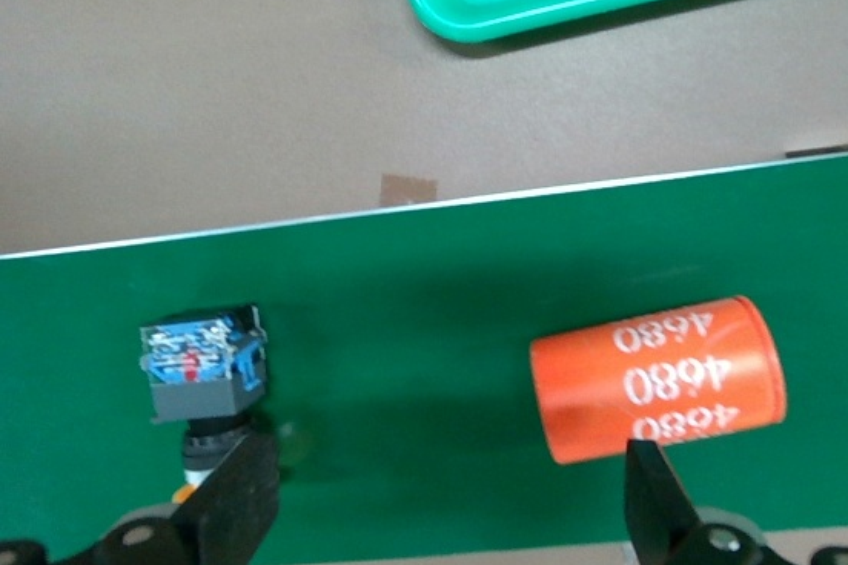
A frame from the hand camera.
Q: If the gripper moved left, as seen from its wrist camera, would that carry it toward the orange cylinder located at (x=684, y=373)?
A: no
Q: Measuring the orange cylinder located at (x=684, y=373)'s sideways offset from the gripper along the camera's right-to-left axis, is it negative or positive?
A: negative
